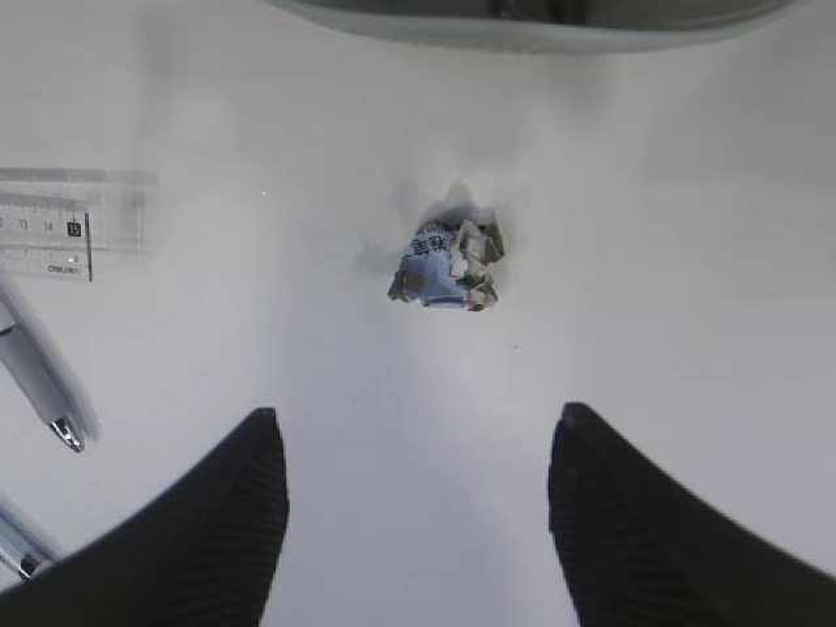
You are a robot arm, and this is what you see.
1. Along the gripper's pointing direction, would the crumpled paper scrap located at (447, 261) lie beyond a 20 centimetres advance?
no
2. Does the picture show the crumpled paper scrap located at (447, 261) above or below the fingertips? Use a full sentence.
The crumpled paper scrap located at (447, 261) appears above the fingertips in the picture.
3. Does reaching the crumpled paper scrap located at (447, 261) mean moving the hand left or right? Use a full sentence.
Relative to the end effector, the crumpled paper scrap located at (447, 261) falls on the right.
